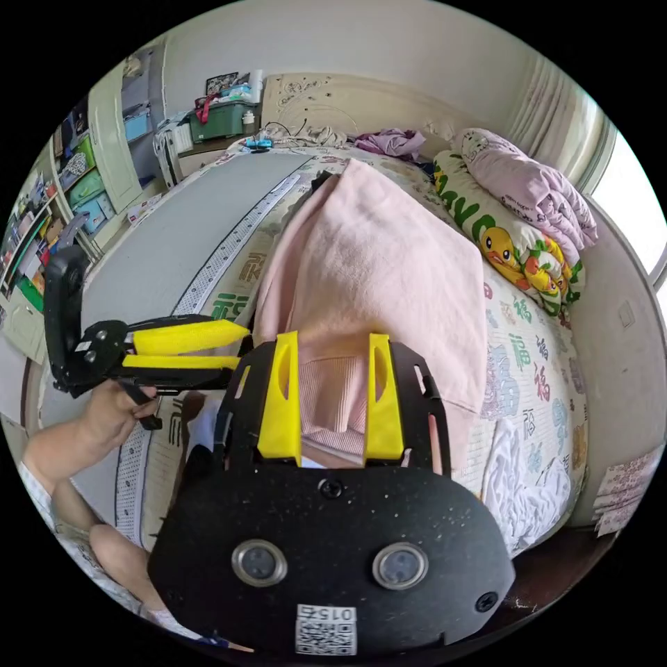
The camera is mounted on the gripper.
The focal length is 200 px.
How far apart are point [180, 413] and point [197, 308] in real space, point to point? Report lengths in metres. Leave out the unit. 0.199
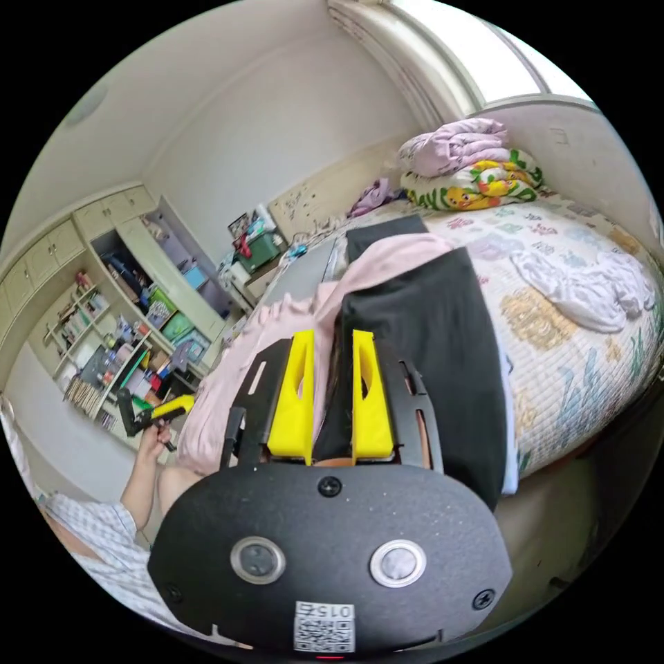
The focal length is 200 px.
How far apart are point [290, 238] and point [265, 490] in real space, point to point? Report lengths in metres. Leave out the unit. 2.588
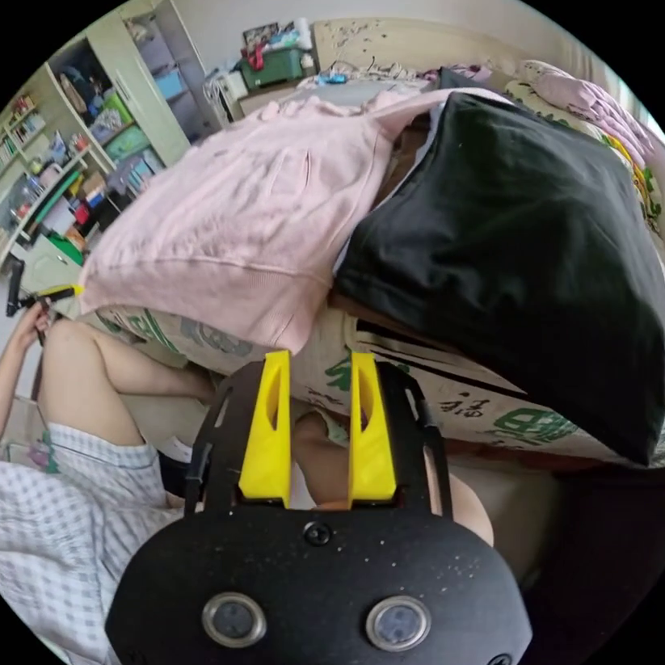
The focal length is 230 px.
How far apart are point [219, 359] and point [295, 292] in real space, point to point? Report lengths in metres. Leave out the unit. 0.269
